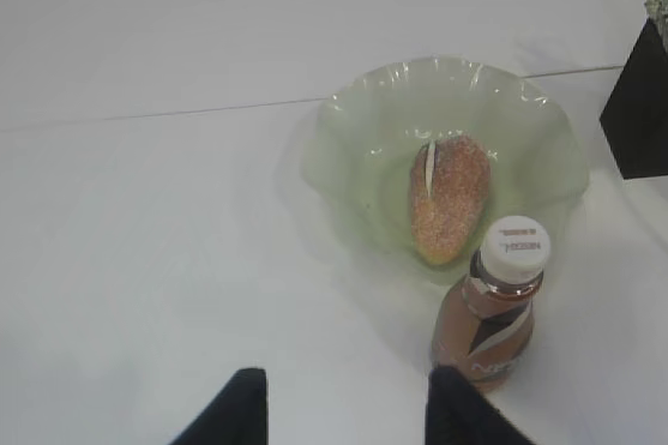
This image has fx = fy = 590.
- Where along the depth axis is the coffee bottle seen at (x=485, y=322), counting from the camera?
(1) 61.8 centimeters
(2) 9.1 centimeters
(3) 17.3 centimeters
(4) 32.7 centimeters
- 4
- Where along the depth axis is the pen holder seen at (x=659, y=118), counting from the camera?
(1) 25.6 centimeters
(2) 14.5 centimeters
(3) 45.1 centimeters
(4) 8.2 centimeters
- 3
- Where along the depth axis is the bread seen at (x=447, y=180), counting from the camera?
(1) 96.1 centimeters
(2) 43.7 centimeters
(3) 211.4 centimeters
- 2
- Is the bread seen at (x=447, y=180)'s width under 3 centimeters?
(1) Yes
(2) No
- 2
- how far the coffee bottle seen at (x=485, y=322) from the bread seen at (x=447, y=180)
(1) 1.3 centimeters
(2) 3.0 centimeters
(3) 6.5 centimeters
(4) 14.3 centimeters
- 4
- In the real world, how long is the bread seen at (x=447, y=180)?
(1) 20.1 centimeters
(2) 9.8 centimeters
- 2
